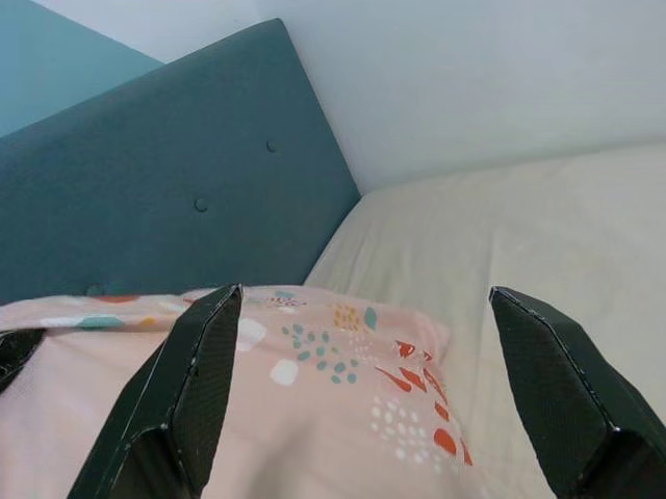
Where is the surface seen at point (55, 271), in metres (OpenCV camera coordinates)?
(-0.332, 0.032, 0.505)

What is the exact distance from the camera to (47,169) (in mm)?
509

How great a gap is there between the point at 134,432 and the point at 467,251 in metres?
0.700

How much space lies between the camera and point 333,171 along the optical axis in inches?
38.76

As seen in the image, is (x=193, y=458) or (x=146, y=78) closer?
(x=193, y=458)

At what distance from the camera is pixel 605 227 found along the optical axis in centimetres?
62.4

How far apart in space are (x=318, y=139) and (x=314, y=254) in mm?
263

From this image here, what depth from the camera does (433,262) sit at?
2.396 feet

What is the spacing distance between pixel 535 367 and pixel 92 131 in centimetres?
61.8

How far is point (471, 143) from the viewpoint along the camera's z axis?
0.865m

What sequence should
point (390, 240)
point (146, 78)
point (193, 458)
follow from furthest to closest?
point (390, 240)
point (146, 78)
point (193, 458)

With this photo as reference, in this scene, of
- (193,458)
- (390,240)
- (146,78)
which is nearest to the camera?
(193,458)

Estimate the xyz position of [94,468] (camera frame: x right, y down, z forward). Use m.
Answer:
(-0.035, 0.033, 0.063)

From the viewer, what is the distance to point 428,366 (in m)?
0.503

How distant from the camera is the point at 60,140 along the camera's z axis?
525 millimetres

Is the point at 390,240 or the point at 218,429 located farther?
the point at 390,240

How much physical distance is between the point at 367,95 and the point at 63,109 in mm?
559

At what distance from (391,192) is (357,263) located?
23.9 centimetres

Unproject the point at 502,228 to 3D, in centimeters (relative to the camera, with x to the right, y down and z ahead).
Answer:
(29.5, -3.0, 72.9)

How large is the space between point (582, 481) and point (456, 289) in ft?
1.930

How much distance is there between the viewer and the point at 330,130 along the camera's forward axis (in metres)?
0.989

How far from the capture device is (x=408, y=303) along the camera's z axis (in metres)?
0.672
